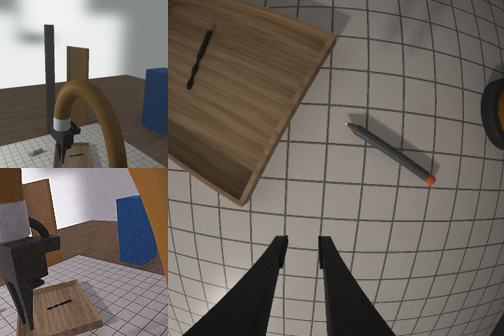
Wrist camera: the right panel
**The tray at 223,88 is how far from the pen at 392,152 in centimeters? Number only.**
18.5

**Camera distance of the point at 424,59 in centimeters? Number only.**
20.8

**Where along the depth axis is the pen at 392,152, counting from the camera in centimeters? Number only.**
20.7

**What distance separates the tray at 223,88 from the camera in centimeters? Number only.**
19.6

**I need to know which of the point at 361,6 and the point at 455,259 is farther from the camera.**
point at 455,259

